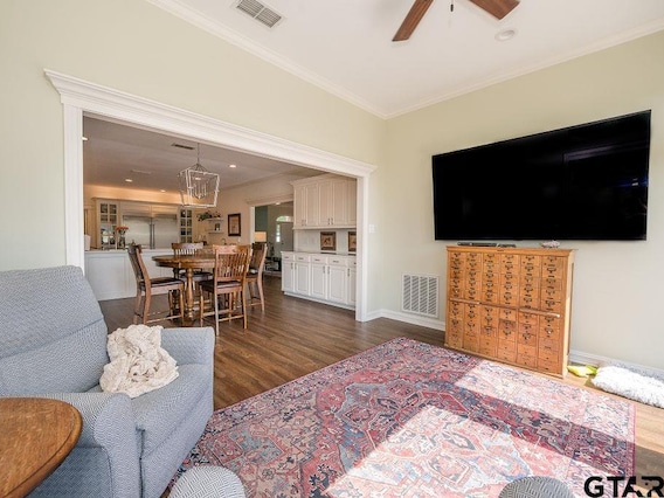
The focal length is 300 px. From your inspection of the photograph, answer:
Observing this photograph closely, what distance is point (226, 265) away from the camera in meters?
3.90

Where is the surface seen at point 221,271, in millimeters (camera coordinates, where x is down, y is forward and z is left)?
(296, 3868, 1425)

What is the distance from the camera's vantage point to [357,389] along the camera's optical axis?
2379 millimetres

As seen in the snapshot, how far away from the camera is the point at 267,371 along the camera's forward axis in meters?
2.70

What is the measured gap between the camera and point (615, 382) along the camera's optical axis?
2.42 meters

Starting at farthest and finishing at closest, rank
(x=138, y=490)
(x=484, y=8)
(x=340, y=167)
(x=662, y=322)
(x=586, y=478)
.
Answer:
(x=340, y=167) → (x=662, y=322) → (x=484, y=8) → (x=586, y=478) → (x=138, y=490)

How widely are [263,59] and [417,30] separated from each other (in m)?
1.46

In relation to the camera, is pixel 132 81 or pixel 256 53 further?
pixel 256 53

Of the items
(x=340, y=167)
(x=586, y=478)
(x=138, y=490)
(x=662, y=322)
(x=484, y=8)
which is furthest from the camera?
(x=340, y=167)

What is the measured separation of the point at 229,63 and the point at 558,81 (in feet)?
10.6

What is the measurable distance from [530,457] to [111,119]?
342 centimetres

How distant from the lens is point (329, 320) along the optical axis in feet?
14.3

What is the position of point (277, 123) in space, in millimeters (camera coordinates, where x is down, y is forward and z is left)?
(-1299, 3123, 565)

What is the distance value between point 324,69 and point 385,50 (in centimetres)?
70

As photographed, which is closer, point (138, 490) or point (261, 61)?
point (138, 490)

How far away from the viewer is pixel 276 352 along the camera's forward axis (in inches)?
124

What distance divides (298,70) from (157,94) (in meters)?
1.57

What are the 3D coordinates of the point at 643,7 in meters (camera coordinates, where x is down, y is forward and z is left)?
(-1.90, 2.43, -2.45)

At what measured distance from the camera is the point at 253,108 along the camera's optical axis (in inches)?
115

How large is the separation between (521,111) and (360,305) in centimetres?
302

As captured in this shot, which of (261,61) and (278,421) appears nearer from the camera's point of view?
(278,421)

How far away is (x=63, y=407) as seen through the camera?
884 millimetres

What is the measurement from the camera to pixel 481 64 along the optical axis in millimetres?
3225
